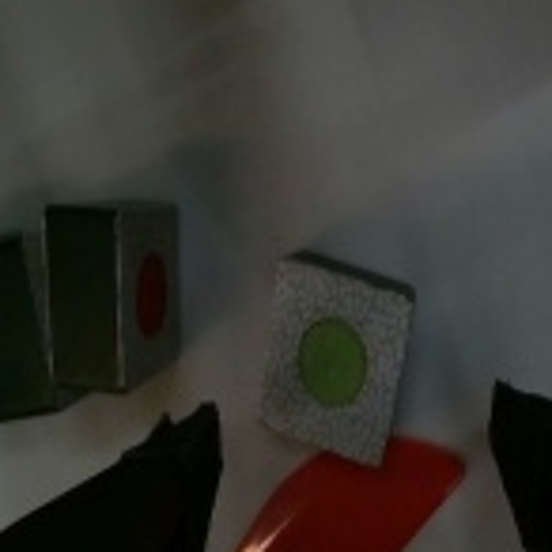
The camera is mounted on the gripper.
Q: Need depth of the white cutting board at pixel (485,100) from the camera.
A: about 16.3 cm
Q: I'd like the distance from the camera to point (179,126).
A: about 18.8 cm
Q: From where this photo was taken, how far away is point (24,451)?
A: about 21.5 cm
